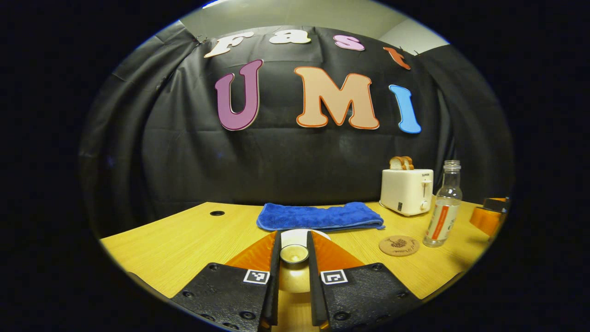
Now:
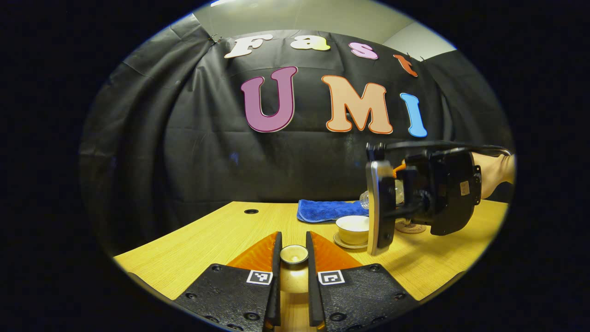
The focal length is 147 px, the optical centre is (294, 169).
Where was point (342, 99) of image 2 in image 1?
[317, 91]
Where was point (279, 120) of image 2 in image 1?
[246, 117]
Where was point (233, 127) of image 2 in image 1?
[206, 127]
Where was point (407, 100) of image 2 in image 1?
[397, 92]
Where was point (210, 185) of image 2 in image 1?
[184, 185]
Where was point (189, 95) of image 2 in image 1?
[167, 96]
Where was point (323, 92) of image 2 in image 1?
[296, 85]
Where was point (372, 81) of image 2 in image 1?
[355, 72]
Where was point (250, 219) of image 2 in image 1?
[210, 221]
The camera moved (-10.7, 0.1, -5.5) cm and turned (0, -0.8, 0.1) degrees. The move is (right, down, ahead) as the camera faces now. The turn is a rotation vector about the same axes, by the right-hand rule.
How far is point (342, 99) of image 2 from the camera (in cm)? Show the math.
Match in image 1: (317, 91)
Lens distortion: too large to triangulate
Depth ≈ 52.5 cm
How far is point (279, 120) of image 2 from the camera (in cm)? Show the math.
Match in image 1: (246, 117)
Lens distortion: too large to triangulate
Depth ≈ 53.5 cm
